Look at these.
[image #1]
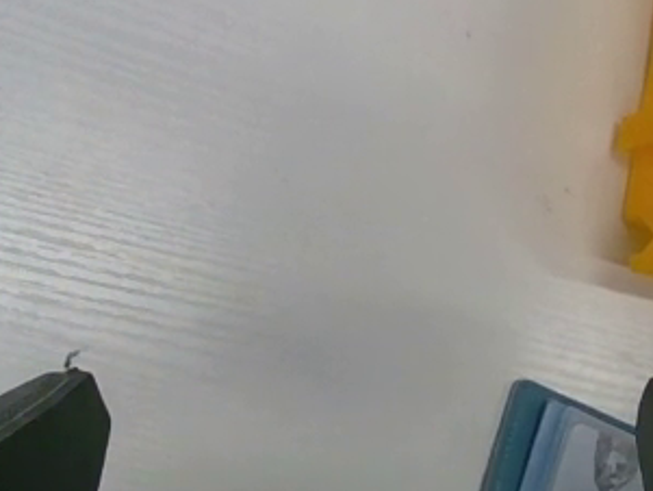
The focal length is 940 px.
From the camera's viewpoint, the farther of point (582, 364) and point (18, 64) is point (582, 364).
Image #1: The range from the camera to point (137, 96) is three hundred two millimetres.
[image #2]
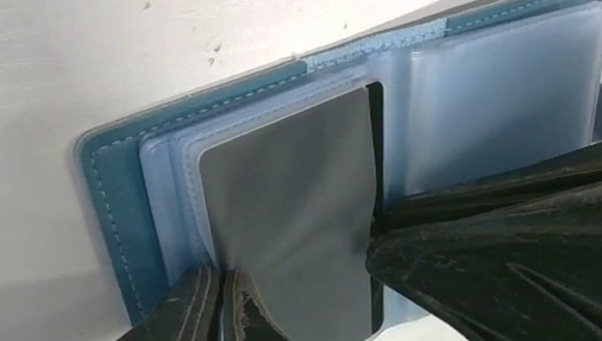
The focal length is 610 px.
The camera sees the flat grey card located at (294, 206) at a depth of one hundred fifty-five millimetres.
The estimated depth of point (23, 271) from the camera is one hundred twenty-five millimetres.
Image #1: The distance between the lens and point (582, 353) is three hundred forty-five millimetres.
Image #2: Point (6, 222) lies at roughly one hundred nineteen millimetres from the camera.
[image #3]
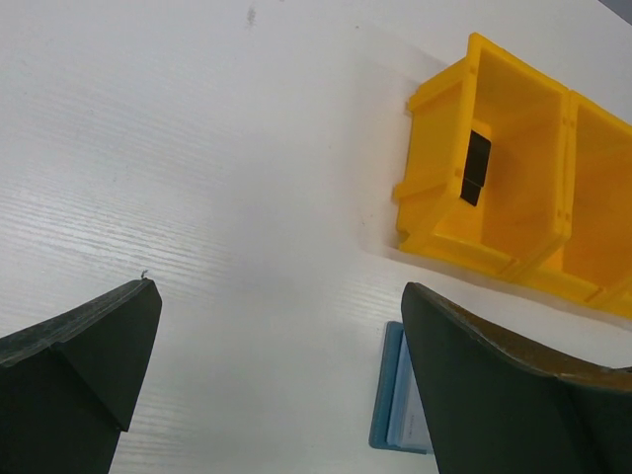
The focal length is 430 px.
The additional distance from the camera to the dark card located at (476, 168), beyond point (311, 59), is sixty-five millimetres.
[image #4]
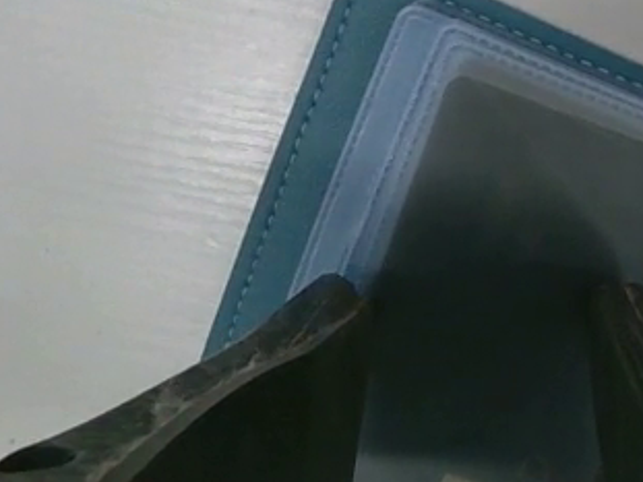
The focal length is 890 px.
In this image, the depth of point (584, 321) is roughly one hundred fifty-four millimetres.
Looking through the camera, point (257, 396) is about ninety-eight millimetres away.
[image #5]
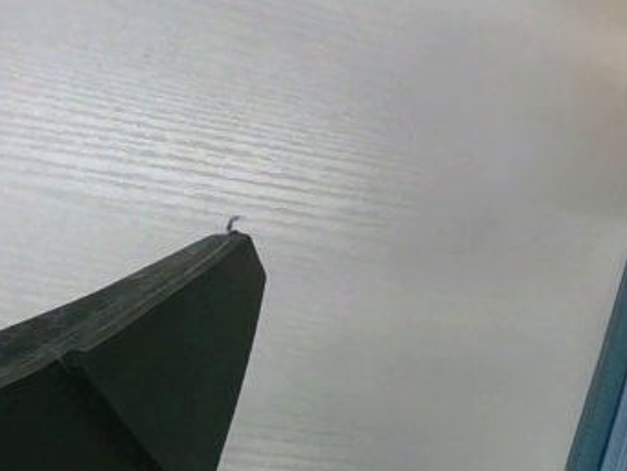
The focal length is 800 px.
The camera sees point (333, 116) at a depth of three hundred ten millimetres.
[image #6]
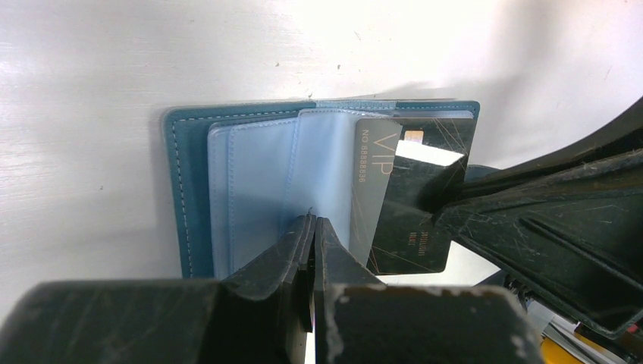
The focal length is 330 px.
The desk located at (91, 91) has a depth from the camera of ninety-one millimetres.
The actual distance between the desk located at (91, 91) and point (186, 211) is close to forty-seven millimetres.
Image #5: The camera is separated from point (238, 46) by three hundred six millimetres.
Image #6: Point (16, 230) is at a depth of ninety-four millimetres.
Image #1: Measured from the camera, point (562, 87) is three hundred fifty-six millimetres away.
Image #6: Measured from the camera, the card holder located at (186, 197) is one hundred sixteen millimetres away.
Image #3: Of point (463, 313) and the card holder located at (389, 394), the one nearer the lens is point (463, 313).
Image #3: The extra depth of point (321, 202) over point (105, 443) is two hundred forty-seven millimetres.
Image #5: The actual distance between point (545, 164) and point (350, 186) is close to eighty-three millimetres.
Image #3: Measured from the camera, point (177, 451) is two hundred seventy-seven millimetres away.
